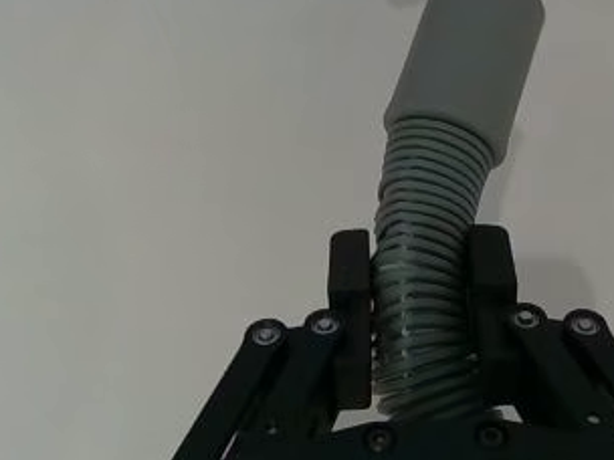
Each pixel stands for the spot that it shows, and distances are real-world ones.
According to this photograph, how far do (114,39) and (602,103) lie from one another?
0.224 m

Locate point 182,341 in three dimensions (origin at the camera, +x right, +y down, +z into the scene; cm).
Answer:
(-4.2, 3.8, 28.3)

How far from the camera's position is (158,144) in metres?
0.328

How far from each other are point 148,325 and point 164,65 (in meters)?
0.124

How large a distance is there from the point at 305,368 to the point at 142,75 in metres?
0.233

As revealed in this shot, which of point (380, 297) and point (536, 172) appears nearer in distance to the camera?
point (380, 297)

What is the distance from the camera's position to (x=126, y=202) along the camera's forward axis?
0.315 meters

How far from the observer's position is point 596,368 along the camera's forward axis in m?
0.142

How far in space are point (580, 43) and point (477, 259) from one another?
0.253 metres

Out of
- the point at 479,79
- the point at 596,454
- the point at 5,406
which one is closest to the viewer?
the point at 596,454

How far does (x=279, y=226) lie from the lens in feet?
0.998

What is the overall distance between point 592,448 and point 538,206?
0.218 meters

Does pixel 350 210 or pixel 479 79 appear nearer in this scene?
pixel 479 79

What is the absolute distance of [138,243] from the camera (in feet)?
1.002

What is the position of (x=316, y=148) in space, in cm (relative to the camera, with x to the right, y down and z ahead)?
(0.4, -3.3, 32.2)

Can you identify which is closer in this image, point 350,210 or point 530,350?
point 530,350

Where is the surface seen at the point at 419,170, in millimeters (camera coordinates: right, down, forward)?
(24, -13, 167)

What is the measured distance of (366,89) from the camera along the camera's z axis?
1.100 feet

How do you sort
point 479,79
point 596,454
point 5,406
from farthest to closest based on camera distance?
point 5,406, point 479,79, point 596,454

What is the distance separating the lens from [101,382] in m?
0.276

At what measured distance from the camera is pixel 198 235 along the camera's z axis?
0.305m

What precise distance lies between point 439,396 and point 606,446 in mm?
37

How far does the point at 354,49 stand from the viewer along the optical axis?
0.349m
